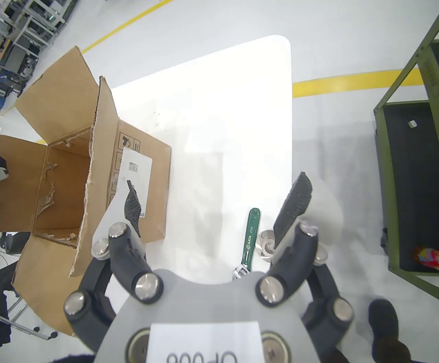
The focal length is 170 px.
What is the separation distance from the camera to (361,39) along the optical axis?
33.10 inches

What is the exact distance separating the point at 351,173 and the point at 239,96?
2.424 feet

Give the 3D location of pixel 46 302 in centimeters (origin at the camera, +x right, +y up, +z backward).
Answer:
(-28.5, -21.6, -24.8)

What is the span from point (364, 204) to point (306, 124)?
1.587 ft

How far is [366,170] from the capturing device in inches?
29.06

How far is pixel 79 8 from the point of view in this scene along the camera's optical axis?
3038 millimetres

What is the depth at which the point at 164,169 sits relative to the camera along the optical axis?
0.409 metres

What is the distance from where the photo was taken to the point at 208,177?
0.380 m

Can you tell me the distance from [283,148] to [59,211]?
0.592 metres

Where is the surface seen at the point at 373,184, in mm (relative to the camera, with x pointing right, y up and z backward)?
(747, -41, -717)

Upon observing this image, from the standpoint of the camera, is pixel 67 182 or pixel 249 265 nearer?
pixel 249 265

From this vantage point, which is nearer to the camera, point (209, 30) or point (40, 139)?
point (209, 30)

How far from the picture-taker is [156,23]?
5.517ft

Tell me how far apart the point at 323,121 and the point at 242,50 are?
69.0 centimetres

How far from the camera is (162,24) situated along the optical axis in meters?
1.630

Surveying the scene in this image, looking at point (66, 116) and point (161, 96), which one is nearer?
point (66, 116)

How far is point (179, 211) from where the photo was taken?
39.9 cm
